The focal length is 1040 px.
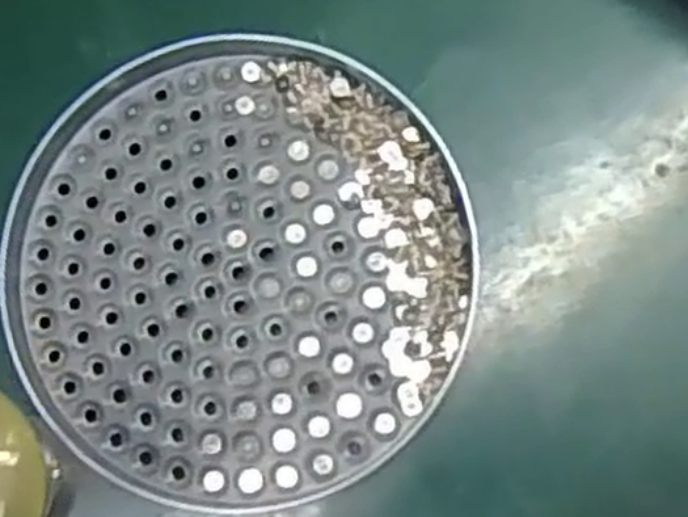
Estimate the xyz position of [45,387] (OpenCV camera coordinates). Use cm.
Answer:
(-7.4, 3.2, 25.2)

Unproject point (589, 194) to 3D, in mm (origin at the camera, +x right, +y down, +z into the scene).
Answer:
(62, -16, 272)

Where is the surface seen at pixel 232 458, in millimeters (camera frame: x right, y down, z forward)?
(-27, 49, 252)

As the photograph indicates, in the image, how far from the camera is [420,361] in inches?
9.95

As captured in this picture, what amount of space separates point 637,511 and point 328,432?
7.8 cm

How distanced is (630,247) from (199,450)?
0.12 m

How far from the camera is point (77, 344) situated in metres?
0.26

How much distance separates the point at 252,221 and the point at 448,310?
5.3 cm

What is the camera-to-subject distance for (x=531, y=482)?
261 millimetres

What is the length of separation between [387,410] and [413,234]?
0.04 metres

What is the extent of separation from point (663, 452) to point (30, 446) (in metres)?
0.17

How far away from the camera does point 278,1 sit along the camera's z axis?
0.28m

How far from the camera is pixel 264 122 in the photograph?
265 millimetres

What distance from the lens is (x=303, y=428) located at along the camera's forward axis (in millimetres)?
253

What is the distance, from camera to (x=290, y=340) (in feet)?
0.84

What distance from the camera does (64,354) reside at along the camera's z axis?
0.847ft

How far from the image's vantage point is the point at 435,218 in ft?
0.83

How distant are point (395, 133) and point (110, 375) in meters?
0.09
